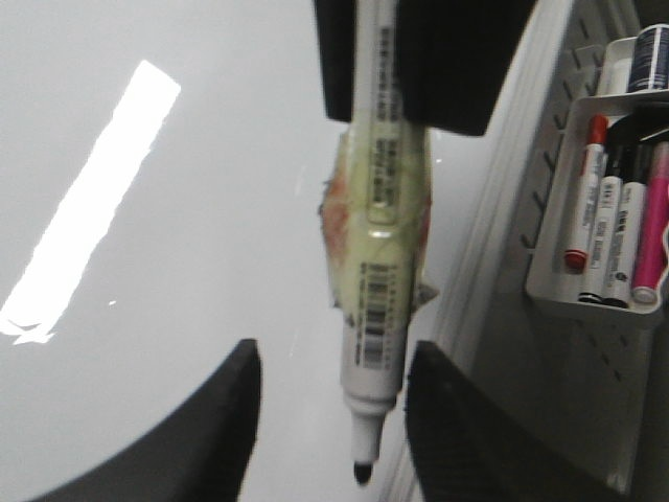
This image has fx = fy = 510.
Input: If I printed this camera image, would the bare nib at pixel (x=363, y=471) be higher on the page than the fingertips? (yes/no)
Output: no
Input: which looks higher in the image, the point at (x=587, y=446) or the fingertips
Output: the fingertips
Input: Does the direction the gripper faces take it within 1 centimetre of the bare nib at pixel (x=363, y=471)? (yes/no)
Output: no
